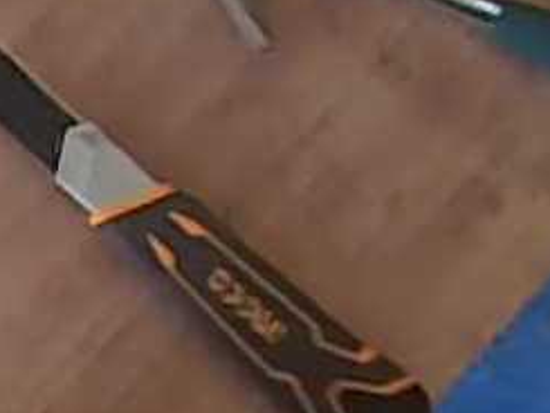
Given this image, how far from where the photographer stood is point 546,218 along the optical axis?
0.627 meters

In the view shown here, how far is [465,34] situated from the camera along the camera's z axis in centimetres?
62.3

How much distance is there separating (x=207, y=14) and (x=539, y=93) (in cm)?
14.7

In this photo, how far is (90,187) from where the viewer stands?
22.98 inches

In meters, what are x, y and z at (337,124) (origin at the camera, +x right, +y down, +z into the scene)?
(0.026, -0.035, 0.616)

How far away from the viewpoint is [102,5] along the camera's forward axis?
60.6 cm

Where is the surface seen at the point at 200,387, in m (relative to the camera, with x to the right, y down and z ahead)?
(-0.030, 0.074, 0.588)

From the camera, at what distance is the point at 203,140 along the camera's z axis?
0.607 m

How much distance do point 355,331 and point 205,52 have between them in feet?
0.436

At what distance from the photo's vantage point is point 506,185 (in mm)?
625

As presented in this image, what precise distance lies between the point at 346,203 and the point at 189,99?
7.9 cm

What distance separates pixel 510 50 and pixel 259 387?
18.2 cm

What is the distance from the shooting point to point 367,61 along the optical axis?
24.34 inches

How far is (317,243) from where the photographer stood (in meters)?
0.609

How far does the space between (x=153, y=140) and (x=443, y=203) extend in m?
0.126

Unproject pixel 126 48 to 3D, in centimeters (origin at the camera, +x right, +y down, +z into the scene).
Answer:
(-6.2, -6.6, 60.8)

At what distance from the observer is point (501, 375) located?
4.062 ft

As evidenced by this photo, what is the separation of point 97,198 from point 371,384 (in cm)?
13.5
